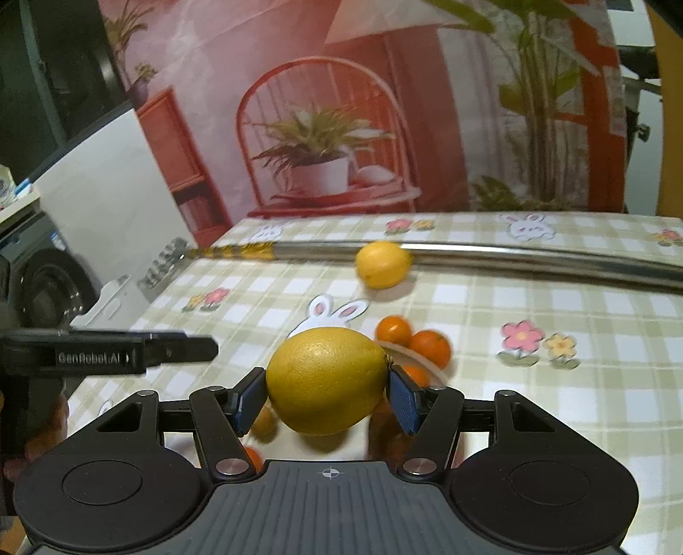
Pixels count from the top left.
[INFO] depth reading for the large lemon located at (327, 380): 11.3cm.
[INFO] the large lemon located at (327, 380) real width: 4.8cm.
